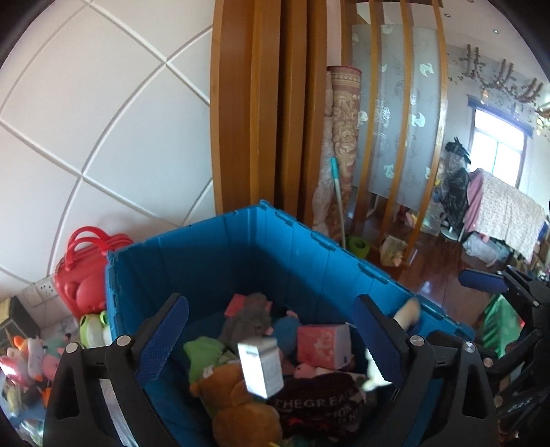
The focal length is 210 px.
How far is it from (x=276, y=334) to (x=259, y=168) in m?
0.521

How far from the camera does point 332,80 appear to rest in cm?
81.8

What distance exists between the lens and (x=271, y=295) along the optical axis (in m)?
0.612

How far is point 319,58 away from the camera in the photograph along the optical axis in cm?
62.9

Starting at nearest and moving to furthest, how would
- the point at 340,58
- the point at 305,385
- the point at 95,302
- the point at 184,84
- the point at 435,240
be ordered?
the point at 305,385
the point at 95,302
the point at 184,84
the point at 340,58
the point at 435,240

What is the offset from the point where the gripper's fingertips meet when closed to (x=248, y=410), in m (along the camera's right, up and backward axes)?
(-0.033, -0.211, -0.093)

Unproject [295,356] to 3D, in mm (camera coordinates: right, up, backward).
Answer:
(55, -286, -443)

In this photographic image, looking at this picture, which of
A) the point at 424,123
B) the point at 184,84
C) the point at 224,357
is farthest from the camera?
the point at 424,123

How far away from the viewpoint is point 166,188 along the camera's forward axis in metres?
0.649

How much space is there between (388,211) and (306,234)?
997 millimetres

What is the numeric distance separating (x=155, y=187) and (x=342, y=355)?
27.89 inches

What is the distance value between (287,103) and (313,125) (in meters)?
0.171

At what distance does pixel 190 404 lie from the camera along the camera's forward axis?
0.869ft

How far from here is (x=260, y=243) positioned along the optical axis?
58.2cm

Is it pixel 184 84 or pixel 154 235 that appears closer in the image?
pixel 184 84

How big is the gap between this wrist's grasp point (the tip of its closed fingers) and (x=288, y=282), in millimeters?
408

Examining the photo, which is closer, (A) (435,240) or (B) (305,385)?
(B) (305,385)

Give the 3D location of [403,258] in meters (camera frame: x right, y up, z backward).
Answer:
(0.836, -0.145, -1.165)

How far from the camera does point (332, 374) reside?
0.320m

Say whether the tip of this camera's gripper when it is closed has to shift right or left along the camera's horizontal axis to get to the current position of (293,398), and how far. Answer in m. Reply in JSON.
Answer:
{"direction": "right", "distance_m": 0.036}

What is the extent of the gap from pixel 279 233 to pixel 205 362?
331 millimetres

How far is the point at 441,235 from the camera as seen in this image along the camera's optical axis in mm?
2505

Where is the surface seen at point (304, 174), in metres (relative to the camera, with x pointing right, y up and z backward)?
(0.142, 0.267, -0.904)

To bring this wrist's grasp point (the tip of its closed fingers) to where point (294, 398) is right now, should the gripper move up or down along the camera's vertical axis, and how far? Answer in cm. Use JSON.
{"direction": "down", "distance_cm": 23.0}

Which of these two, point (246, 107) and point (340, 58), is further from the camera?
point (340, 58)

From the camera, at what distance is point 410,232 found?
8.512 feet

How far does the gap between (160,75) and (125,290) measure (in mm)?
611
